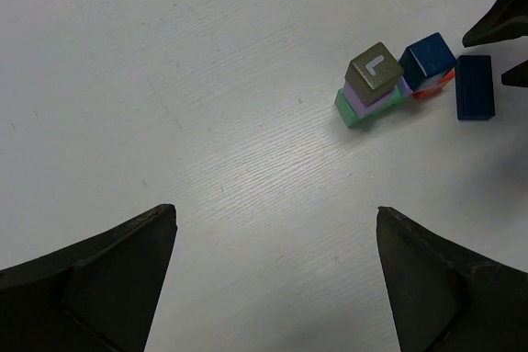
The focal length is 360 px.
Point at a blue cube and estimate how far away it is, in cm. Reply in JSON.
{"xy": [474, 82], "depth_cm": 33.3}
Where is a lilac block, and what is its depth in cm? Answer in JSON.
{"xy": [350, 92], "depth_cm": 29.0}
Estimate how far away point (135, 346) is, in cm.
11.2
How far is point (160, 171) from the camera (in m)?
0.340
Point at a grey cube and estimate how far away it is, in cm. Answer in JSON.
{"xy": [374, 73], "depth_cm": 25.7}
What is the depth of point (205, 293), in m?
0.321
